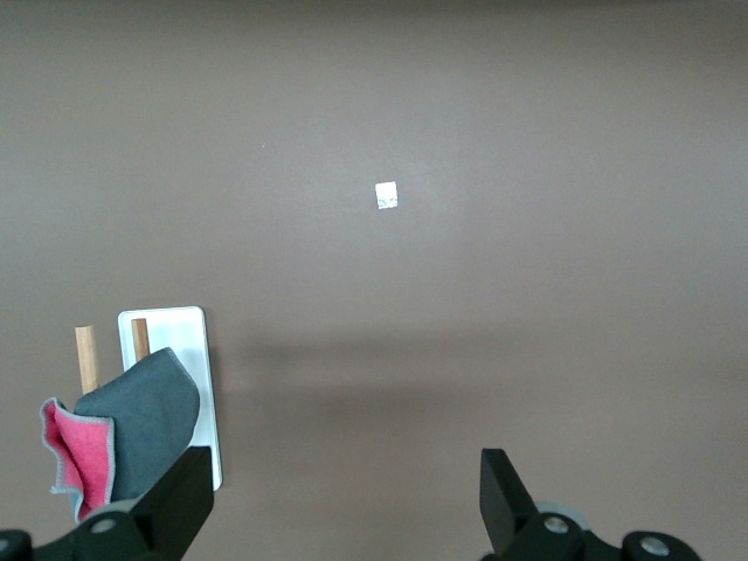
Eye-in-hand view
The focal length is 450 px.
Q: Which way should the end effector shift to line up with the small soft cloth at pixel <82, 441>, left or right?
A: left
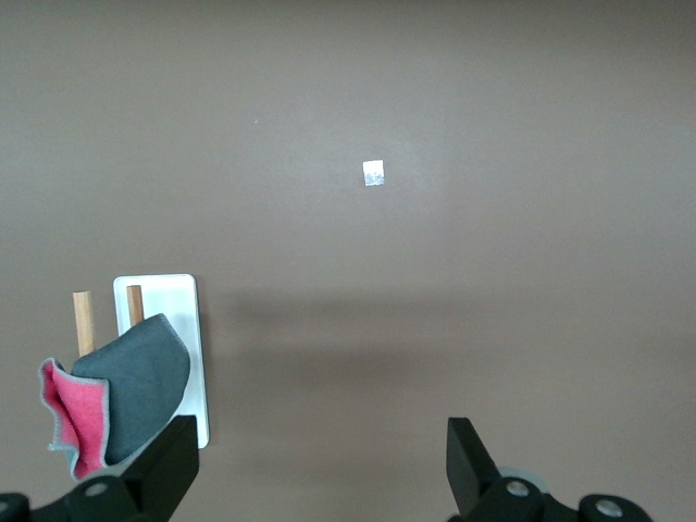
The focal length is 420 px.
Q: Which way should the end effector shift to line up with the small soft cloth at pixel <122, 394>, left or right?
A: left
